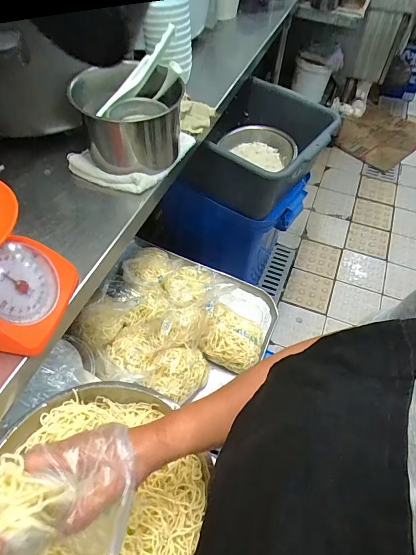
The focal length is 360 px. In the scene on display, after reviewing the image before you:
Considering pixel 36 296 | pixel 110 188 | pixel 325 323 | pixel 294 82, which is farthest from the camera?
pixel 294 82

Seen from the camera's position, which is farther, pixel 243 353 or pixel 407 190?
pixel 407 190

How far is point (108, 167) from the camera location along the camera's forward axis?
664 millimetres

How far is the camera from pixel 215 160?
904 mm

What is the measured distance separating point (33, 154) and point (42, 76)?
138mm

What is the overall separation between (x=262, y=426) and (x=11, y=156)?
0.68 metres

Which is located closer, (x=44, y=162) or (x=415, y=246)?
(x=44, y=162)

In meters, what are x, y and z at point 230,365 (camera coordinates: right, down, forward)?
(0.044, 0.176, 0.713)

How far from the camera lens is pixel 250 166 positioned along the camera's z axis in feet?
2.76

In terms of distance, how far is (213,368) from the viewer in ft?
2.44

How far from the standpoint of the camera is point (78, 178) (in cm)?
67.0

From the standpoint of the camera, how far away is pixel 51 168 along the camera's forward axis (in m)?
0.68

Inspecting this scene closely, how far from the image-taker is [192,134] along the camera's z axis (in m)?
0.76

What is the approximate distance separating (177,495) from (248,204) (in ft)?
2.47

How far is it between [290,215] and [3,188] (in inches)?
32.75

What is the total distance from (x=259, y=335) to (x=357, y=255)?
3.832 ft

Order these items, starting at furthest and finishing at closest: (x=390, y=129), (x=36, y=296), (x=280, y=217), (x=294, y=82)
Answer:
(x=390, y=129), (x=294, y=82), (x=280, y=217), (x=36, y=296)

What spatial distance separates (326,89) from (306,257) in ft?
2.93

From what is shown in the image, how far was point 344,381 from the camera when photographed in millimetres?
212

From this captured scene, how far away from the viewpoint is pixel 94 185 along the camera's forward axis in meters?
0.67

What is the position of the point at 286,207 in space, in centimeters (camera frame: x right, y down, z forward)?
(22.6, -20.1, 102.3)

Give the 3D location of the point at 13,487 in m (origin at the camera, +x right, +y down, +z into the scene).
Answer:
(-0.119, 0.128, 0.218)

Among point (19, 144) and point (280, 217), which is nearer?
point (19, 144)
